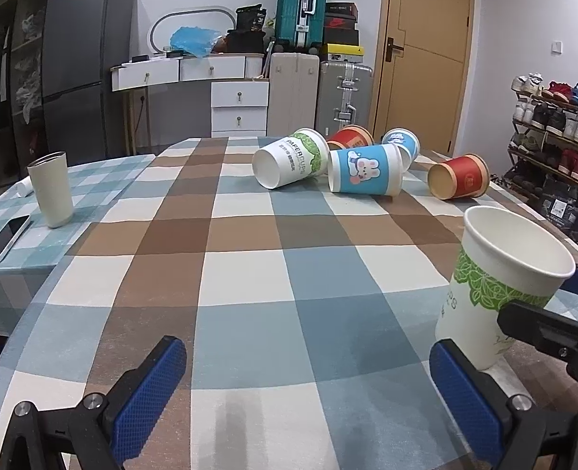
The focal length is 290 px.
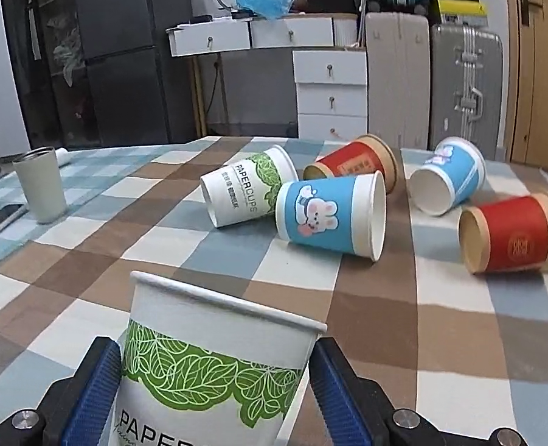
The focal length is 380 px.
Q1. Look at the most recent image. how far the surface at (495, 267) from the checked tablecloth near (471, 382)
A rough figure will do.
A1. 11cm

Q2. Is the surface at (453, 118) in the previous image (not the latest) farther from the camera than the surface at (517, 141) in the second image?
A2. Yes

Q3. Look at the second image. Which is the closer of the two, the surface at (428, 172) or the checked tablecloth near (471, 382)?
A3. The checked tablecloth near (471, 382)

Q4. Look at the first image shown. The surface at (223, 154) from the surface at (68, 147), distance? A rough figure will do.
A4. 176cm

